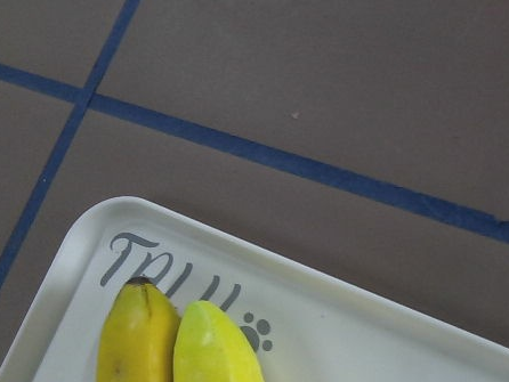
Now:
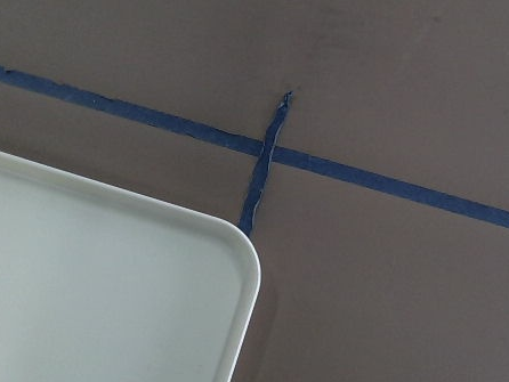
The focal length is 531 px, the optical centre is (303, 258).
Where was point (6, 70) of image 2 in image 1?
[500, 221]
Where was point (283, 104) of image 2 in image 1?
out of view
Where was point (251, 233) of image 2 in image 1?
out of view
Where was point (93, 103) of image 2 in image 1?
out of view
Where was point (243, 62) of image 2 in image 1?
out of view
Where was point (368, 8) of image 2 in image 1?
out of view
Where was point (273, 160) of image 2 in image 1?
out of view
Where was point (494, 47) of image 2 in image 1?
out of view
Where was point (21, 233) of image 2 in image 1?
out of view
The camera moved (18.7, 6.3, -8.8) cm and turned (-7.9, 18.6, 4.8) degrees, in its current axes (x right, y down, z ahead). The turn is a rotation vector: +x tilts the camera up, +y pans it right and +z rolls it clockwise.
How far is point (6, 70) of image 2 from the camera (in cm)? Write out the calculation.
Same point in image 1: (500, 221)
Lens distortion: small
Corrected for the turn = (500, 221) rotated by (7.9, -18.6, -4.8) degrees = (315, 142)
Disparity in x = 315 - 6 = 309 px
Pixels from centre = 315 - 303 = 12 px
Depth = (focal length * move right - pixels from centre * move ahead) / disparity = (531 * 18.7 - 12 * (-8.8)) / 309 = (9929.7 - (-105.6)) / 309 = 10035.3 / 309 = 32.5 cm
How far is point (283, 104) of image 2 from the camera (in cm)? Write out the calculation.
Same point in image 1: out of view, so can't triangulate
Estimated depth ~ 32.6 cm
